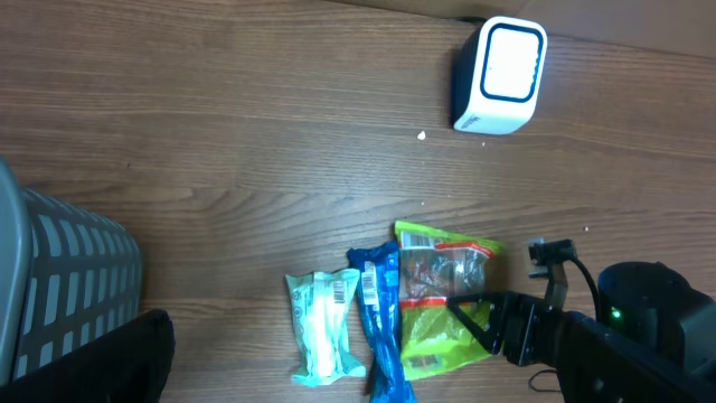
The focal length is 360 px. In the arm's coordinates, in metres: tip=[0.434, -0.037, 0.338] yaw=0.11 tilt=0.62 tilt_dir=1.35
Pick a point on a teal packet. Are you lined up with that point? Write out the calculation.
Teal packet: pixel (321, 291)
Where the gripper would land if lowered vertically: (292, 266)
Offset right in the image ≈ 0.030 m
Offset up in the image ≈ -0.025 m
Image right, in the arm's axes = (cos(yaw), sin(yaw)) = (cos(0.11), sin(0.11)) = (0.994, 0.110)
Image up, in the arm's axes = (-sin(yaw), cos(yaw)) = (-0.110, 0.994)
Move = offset right * image right + offset up * image up = 0.030 * (0.994, 0.110) + (-0.025) * (-0.110, 0.994) = (0.033, -0.022) m
Goal = tip + move = (0.434, -0.037) + (0.033, -0.022) = (0.467, -0.059) m
Length of the move = sqrt(0.033^2 + (-0.022)^2) = 0.040 m
Lined up (within 0.02 m)? 0.040 >= 0.02, so no
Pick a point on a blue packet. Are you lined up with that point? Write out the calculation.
Blue packet: pixel (374, 261)
Where the gripper would land if lowered vertically: (292, 266)
Offset right in the image ≈ 0.092 m
Offset up in the image ≈ 0.007 m
Image right, in the arm's axes = (cos(yaw), sin(yaw)) = (cos(0.11), sin(0.11)) = (0.994, 0.110)
Image up, in the arm's axes = (-sin(yaw), cos(yaw)) = (-0.110, 0.994)
Move = offset right * image right + offset up * image up = 0.092 * (0.994, 0.110) + 0.007 * (-0.110, 0.994) = (0.091, 0.017) m
Goal = tip + move = (0.434, -0.037) + (0.091, 0.017) = (0.525, -0.020) m
Length of the move = sqrt(0.091^2 + 0.017^2) = 0.093 m
Lined up (within 0.02 m)? 0.093 >= 0.02, so no
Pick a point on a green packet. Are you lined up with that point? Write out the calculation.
Green packet: pixel (445, 256)
Where the gripper would land if lowered vertically: (292, 266)
Offset right in the image ≈ 0.175 m
Offset up in the image ≈ 0.013 m
Image right, in the arm's axes = (cos(yaw), sin(yaw)) = (cos(0.11), sin(0.11)) = (0.994, 0.110)
Image up, in the arm's axes = (-sin(yaw), cos(yaw)) = (-0.110, 0.994)
Move = offset right * image right + offset up * image up = 0.175 * (0.994, 0.110) + 0.013 * (-0.110, 0.994) = (0.173, 0.032) m
Goal = tip + move = (0.434, -0.037) + (0.173, 0.032) = (0.607, -0.005) m
Length of the move = sqrt(0.173^2 + 0.032^2) = 0.176 m
Lined up (within 0.02 m)? 0.176 >= 0.02, so no
